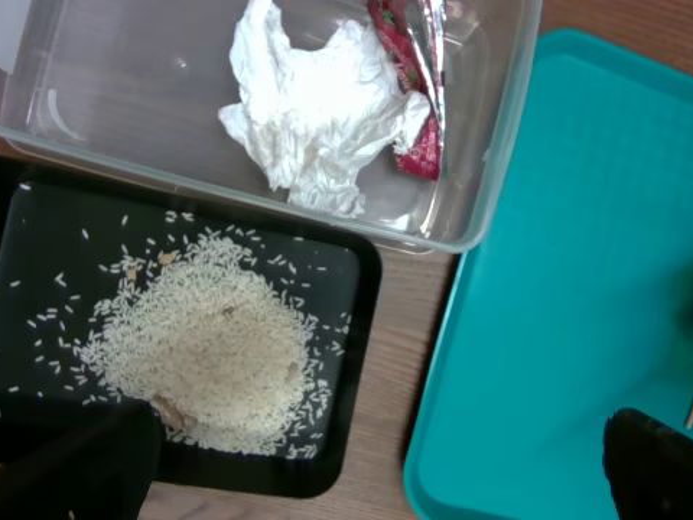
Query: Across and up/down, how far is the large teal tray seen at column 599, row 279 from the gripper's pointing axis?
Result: The gripper should go 7.3 in to the right and 4.6 in down.
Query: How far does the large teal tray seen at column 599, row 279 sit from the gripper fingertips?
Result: 14.0 in from the fingertips.
